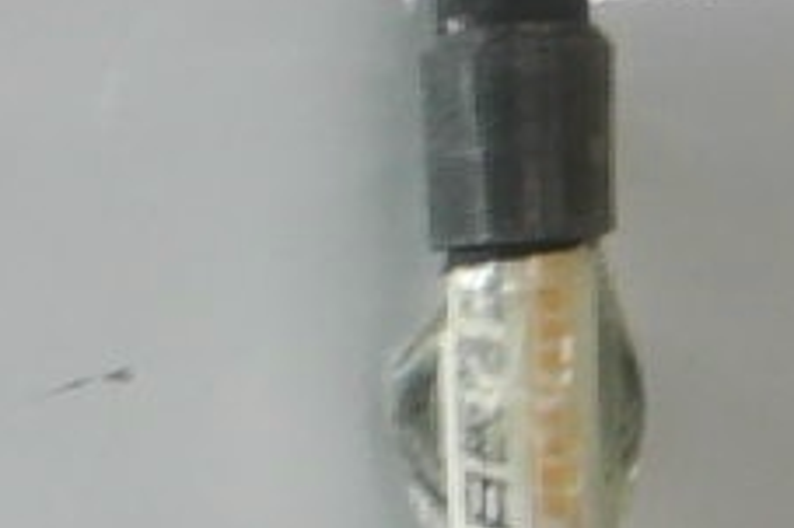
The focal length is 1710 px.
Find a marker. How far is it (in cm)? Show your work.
Location: (540, 403)
Endpoints: (414, 461), (627, 461)
Size in the image = 627 - 414 = 213 px
Physical size ~ 2.3 cm
Depth = focal length * physical size / size in the image = 1710 * 2.3 / 213 = 18.5 cm
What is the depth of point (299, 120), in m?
0.193
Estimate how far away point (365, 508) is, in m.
0.204
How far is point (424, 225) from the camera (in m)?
0.196
